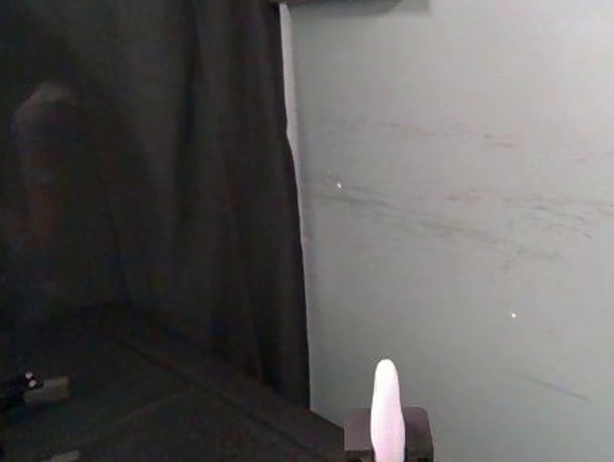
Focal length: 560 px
Pixel (244, 312) sits 105.6 centimeters from the camera.
Of the two, pixel (362, 372) and pixel (346, 44), the one nearest the camera is pixel (346, 44).
Of pixel (359, 290) and pixel (585, 312), the one in front from the camera's view is pixel (585, 312).
Pixel (346, 44) lies at a distance from pixel (362, 372) of about 57.4 centimeters.
Pixel (59, 134) has a depth from the camera of 86.4 centimeters.
Seen from the camera, pixel (91, 140) lies at a depth of 88.9 centimeters.
Pixel (359, 290) and pixel (244, 312) sit about 22.8 centimeters from each other.
